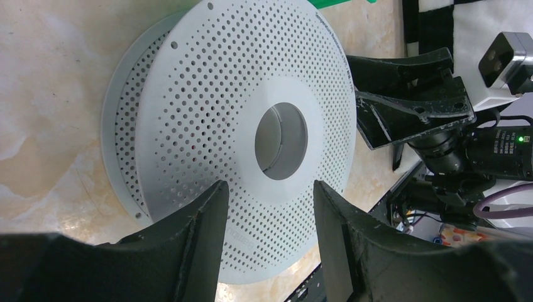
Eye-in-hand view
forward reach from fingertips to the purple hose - 109mm
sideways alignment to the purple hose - right: 343mm
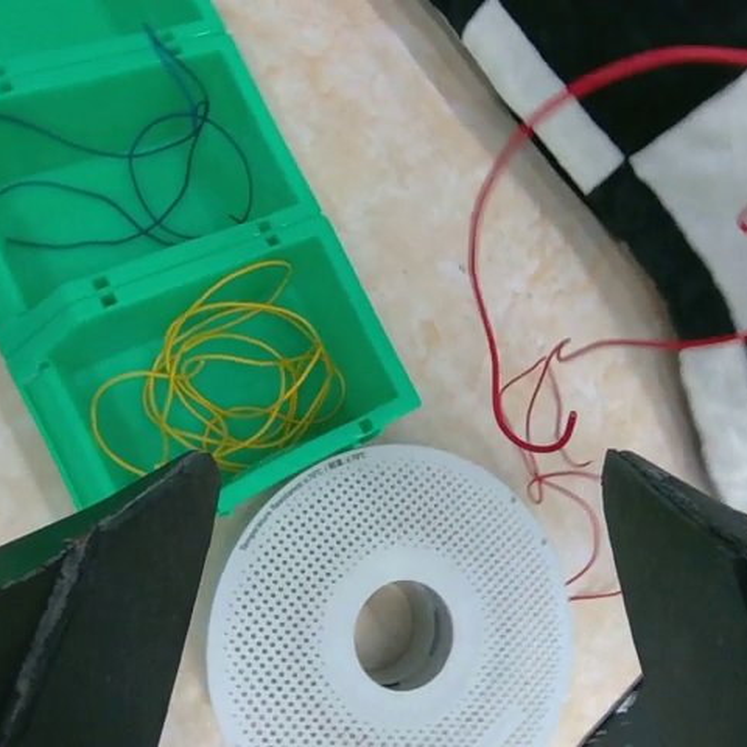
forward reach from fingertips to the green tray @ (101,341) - 162mm
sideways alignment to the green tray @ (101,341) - left: 163mm
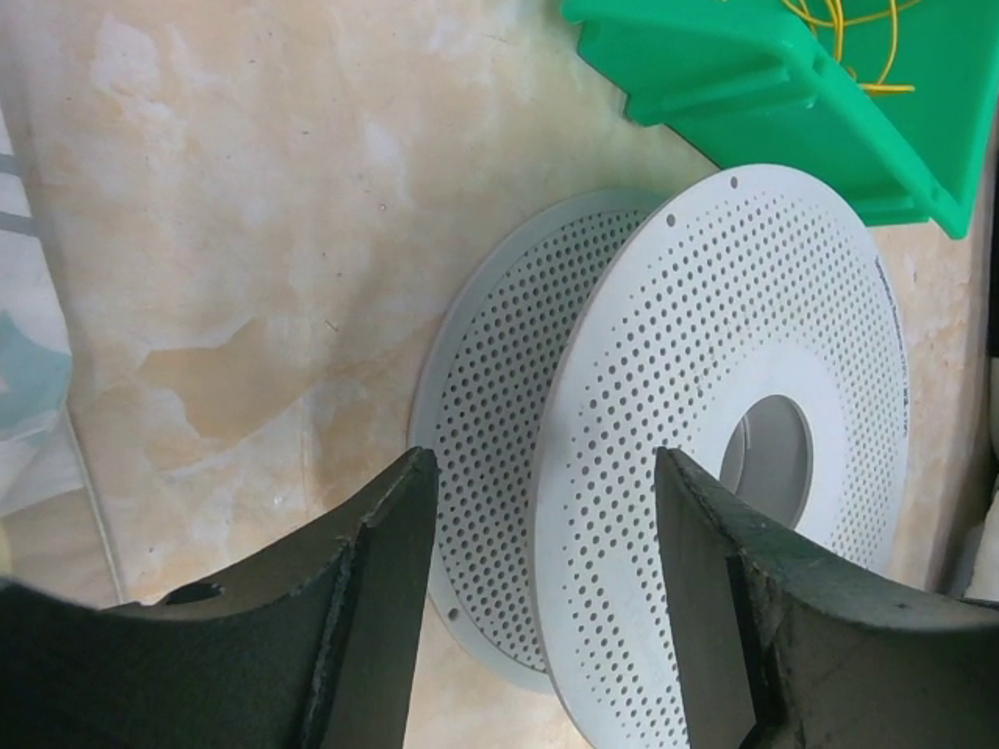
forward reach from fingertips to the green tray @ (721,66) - 124mm
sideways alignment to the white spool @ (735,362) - right: 57mm
